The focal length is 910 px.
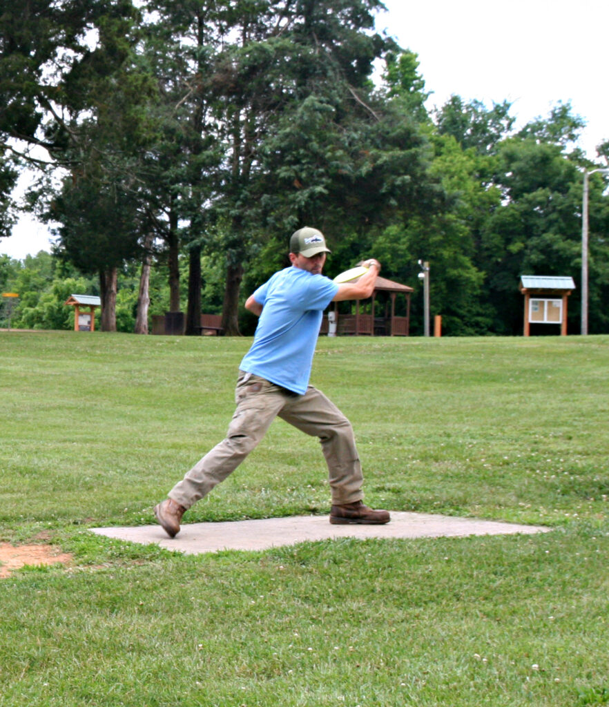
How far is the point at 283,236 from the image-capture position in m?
35.9

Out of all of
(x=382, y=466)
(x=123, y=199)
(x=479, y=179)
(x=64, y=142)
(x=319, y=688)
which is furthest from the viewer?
(x=479, y=179)

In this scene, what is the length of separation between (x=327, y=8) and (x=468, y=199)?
20331mm

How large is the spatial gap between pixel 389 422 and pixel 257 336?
8495mm

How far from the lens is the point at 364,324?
146 ft

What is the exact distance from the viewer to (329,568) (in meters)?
4.80

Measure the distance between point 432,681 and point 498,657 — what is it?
361mm

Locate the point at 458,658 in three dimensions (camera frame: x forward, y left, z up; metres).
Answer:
(3.45, -0.58, -1.15)

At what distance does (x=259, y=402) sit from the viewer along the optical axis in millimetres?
5863

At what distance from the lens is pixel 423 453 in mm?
10516

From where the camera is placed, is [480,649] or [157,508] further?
[157,508]

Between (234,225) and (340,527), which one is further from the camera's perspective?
(234,225)

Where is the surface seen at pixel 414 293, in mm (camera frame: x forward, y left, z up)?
(53312, -6421, 3522)

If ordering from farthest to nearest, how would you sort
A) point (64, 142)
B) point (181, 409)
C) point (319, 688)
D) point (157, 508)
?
1. point (64, 142)
2. point (181, 409)
3. point (157, 508)
4. point (319, 688)

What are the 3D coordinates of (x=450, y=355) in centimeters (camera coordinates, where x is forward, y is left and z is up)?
(2480, -396, -5)

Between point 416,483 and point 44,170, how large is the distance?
89.4ft

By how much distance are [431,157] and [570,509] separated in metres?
31.1

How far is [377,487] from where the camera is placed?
8.29 m

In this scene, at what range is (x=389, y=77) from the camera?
65750 mm

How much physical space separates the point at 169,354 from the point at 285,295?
66.6 ft

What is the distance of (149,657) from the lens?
3502mm

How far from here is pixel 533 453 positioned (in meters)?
10.4

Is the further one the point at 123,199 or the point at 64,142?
the point at 123,199
